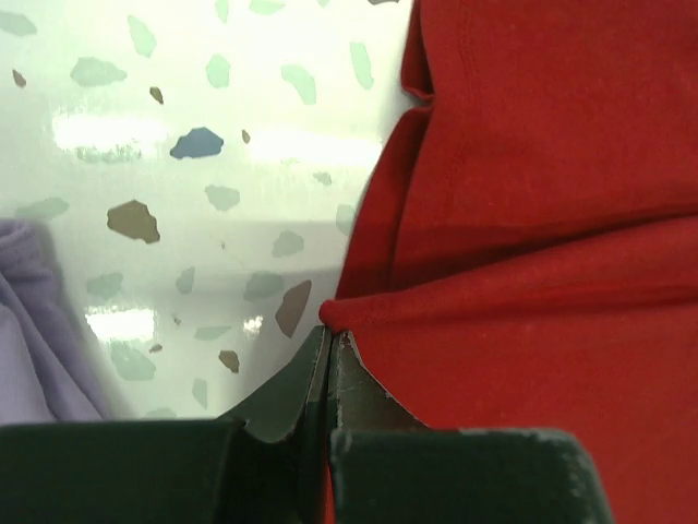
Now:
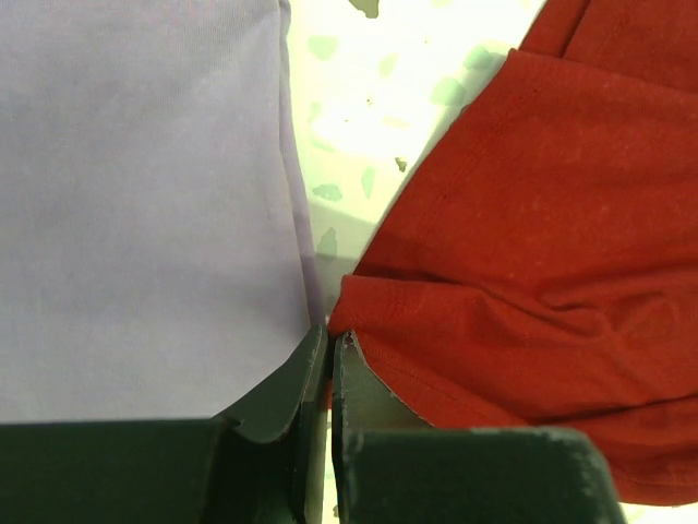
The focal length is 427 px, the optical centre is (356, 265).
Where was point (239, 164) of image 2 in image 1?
hidden
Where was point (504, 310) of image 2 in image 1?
hidden
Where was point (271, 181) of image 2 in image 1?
hidden
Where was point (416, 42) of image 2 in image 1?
[211, 249]
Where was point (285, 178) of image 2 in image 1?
hidden
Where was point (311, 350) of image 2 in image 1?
on the gripper
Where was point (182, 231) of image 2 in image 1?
out of view
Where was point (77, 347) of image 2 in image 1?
out of view
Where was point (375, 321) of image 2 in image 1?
moved
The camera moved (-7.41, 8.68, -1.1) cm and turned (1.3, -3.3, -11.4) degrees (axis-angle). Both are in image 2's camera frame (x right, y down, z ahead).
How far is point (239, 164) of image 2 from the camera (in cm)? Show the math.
Match in image 1: hidden, so can't triangulate
Depth ≈ 16.3 cm
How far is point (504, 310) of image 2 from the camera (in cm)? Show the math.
Match in image 1: hidden, so can't triangulate
Depth ≈ 22.7 cm
